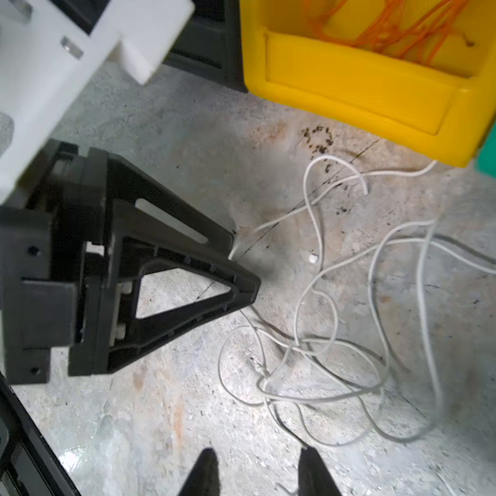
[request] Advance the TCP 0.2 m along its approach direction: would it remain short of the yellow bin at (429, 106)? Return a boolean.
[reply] False
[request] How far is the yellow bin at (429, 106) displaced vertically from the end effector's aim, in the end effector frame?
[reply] Up by 0.088 m
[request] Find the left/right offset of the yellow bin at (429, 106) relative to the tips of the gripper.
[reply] Right by 0.070 m
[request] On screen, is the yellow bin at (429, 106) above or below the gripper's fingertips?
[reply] Above
